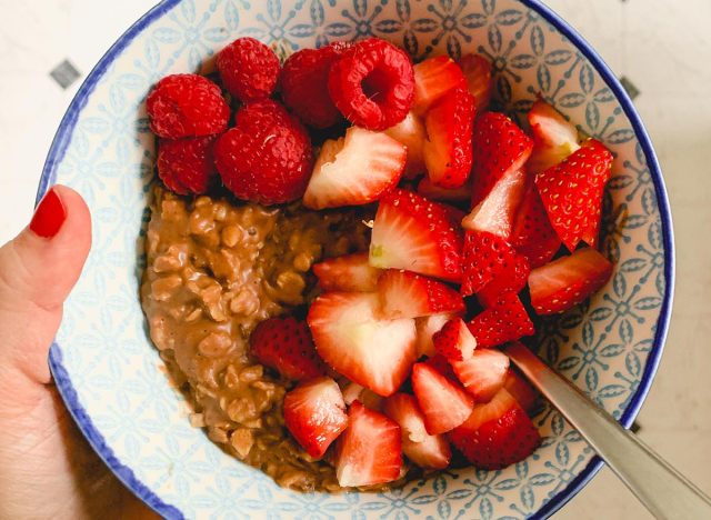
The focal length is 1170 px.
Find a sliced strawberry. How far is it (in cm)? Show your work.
Location: (577, 193)
Opposite edges: (566, 246), (589, 139)
Size in the image = sqrt((589 - 566)**2 + (246 - 139)**2) = 109 px
Actual size ~ 2.5 cm
Distance from the camera = focal length * actual size / size in the image = 1170 * 2.5 / 109 = 26.8 cm
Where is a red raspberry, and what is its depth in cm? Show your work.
Location: (264, 155)
Opposite edges: (256, 101), (273, 203)
Size in the image = sqrt((273 - 256)**2 + (203 - 101)**2) = 103 px
Actual size ~ 2.4 cm
Distance from the camera = focal length * actual size / size in the image = 1170 * 2.4 / 103 = 27.3 cm
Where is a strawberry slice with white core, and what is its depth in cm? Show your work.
Location: (362, 340)
Opposite edges: (313, 301), (407, 376)
Size in the image = sqrt((407 - 313)**2 + (376 - 301)**2) = 120 px
Actual size ~ 2.8 cm
Distance from the camera = focal length * actual size / size in the image = 1170 * 2.8 / 120 = 27.3 cm
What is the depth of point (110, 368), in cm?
27.9
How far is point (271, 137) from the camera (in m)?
0.271
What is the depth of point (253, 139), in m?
0.270
